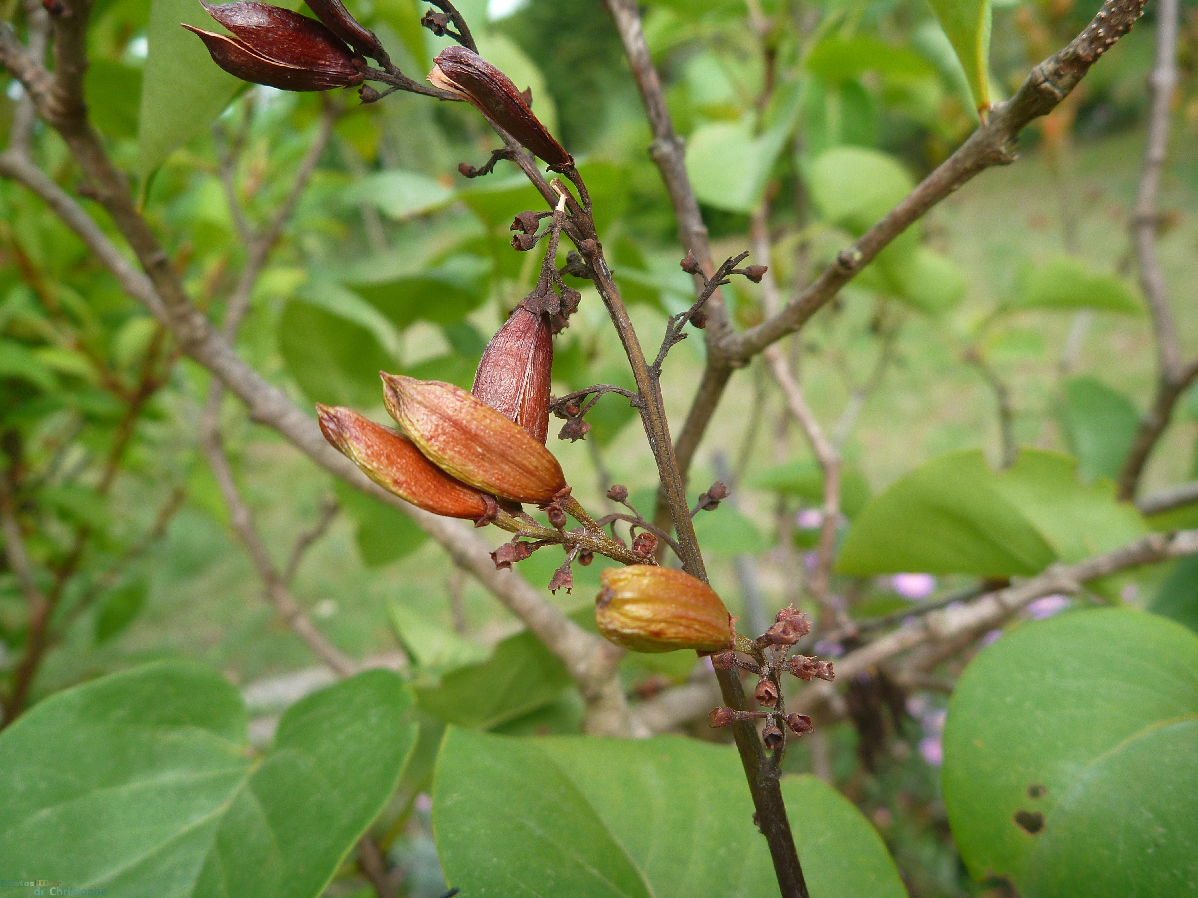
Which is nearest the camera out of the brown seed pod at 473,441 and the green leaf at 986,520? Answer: The brown seed pod, it seems.
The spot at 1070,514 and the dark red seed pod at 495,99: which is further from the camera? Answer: The more distant is the spot at 1070,514.
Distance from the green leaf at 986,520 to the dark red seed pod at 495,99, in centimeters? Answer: The distance is about 10.6 centimeters.
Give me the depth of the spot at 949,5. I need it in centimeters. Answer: Close to 8.3 centimeters.
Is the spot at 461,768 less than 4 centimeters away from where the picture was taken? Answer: no
